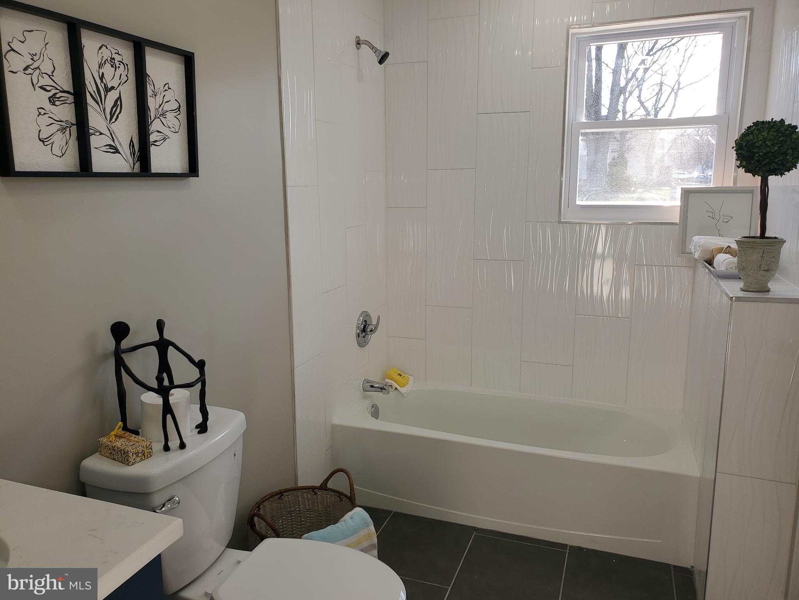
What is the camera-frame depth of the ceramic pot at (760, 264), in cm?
195.5
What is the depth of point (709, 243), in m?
2.382
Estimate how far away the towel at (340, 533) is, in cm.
200.4
